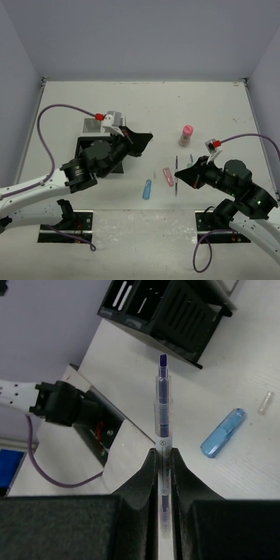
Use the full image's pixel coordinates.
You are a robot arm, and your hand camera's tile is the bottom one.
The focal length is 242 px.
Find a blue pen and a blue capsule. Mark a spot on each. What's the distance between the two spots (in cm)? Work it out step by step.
Blue pen: at (162, 398), depth ≈ 12.6 cm
Blue capsule: at (223, 433), depth ≈ 34.7 cm
Difference across the image ≈ 8.9 cm
Depth difference = 34.7 − 12.6 = 22.1 cm
Distance = √(difference across the image² + depth difference²) = √(8.9² + 22.1²) = 23.8 cm
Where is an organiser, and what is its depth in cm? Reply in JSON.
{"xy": [181, 312], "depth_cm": 35.1}
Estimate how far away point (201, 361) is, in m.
0.424
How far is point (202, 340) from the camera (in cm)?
40.5
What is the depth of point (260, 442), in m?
0.320
